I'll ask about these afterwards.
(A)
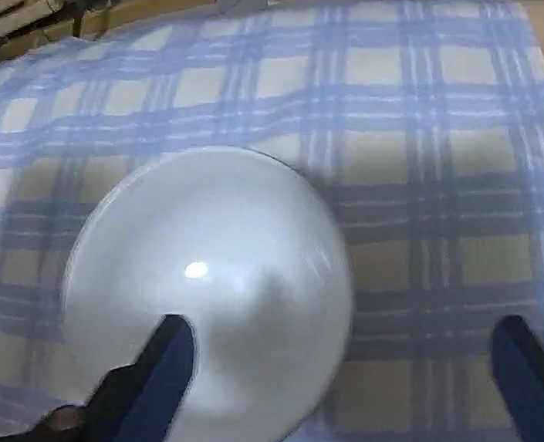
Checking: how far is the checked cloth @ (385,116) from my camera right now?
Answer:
approximately 22.3 cm
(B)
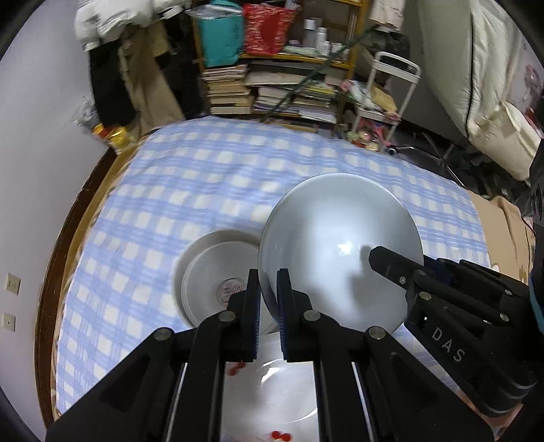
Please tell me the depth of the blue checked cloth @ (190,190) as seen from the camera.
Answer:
approximately 34.8 cm
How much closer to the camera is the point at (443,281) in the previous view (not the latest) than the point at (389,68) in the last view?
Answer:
32.4 cm
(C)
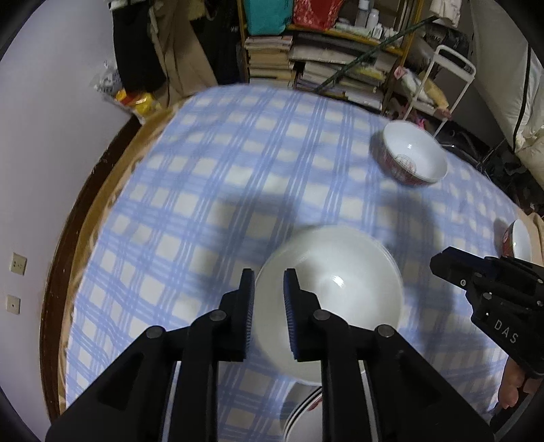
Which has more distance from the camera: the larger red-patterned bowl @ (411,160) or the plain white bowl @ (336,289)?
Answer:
the larger red-patterned bowl
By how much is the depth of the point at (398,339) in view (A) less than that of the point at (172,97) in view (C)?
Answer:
60.5 cm
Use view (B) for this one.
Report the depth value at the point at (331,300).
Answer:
approximately 14.8 cm
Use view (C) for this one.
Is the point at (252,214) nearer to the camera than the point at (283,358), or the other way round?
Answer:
the point at (283,358)
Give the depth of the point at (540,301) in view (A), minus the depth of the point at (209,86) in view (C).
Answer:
-62.4 cm
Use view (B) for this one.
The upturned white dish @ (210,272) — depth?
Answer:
approximately 24.7 cm
